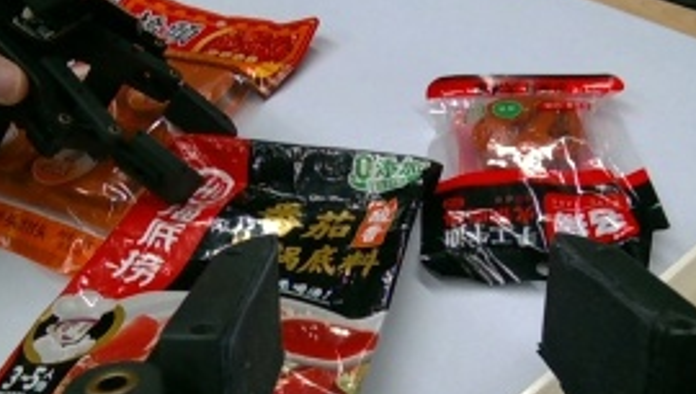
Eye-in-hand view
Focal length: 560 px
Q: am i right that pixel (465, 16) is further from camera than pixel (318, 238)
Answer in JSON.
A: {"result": true}
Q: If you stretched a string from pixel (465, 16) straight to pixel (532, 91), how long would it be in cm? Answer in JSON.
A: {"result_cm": 14.0}
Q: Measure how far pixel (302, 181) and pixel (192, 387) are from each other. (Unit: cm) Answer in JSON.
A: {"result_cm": 23.3}
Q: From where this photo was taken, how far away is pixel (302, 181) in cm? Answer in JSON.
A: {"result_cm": 30.0}
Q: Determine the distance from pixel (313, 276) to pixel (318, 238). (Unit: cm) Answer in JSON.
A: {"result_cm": 2.7}
